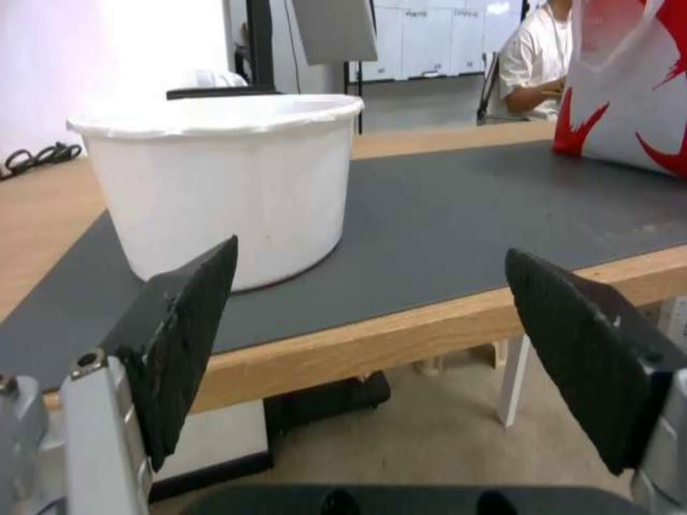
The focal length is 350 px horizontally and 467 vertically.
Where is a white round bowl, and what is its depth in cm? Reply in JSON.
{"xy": [222, 182], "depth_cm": 23.3}
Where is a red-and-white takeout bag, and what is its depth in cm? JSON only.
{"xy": [630, 79], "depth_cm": 44.8}
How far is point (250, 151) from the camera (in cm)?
22.9
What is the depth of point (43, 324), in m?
0.238
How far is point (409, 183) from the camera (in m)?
0.481
